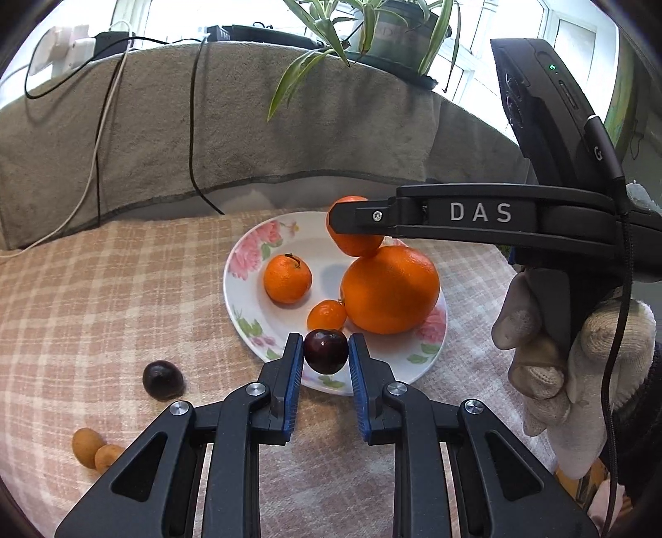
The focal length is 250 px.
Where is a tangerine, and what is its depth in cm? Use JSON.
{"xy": [389, 290], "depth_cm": 16.3}
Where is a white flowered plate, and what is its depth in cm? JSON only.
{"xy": [265, 324], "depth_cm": 16.4}
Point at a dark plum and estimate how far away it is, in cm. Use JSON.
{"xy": [325, 348], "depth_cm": 11.3}
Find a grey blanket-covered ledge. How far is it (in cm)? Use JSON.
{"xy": [357, 122], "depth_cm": 27.0}
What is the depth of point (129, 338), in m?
0.144
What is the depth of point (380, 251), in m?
0.176
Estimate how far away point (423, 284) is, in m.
0.167
